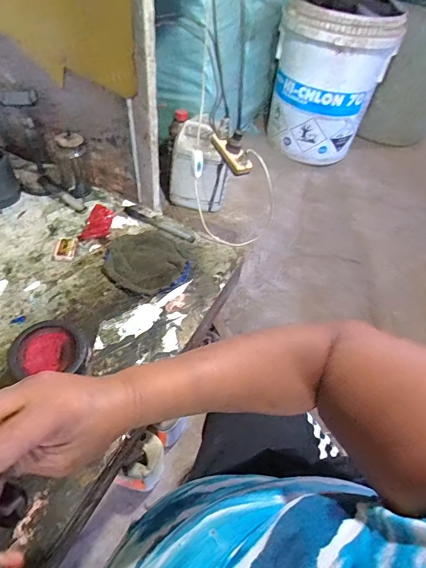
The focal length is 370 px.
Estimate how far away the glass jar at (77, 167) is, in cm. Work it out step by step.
Edges: (67, 131), (83, 198)
Actual span ≈ 16.0 cm
Apparent span = √((83 - 67)² + (198 - 131)²) = 69 px
Distance = focal length · actual span / apparent span = 370 · 16.0 / 69 = 85.8 cm
